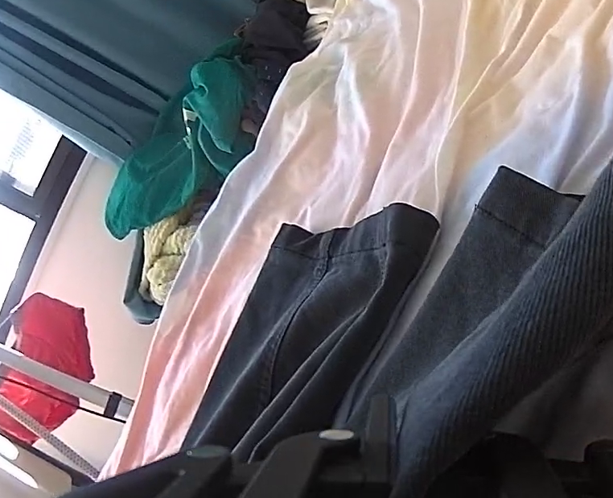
Prompt: Tell me the distance from the viewpoint to the rumpled pale sheet at column 549, row 30. Use metres.
Response: About 0.37 meters.

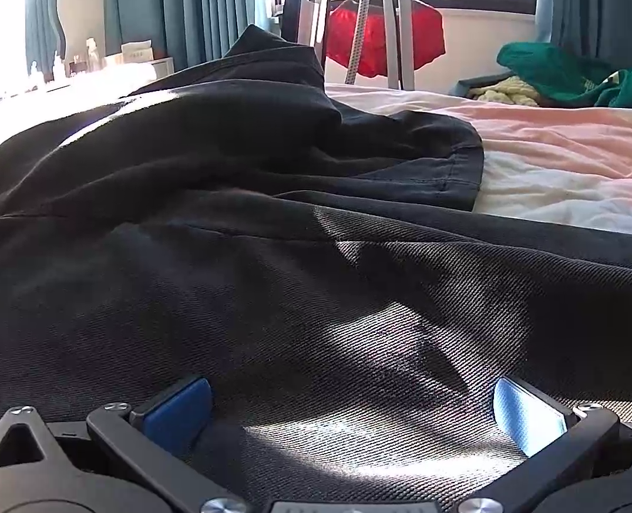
Prompt: Tell me the distance from the viewpoint to the black garment at column 244, row 245. Use metres.
Response: About 0.21 meters.

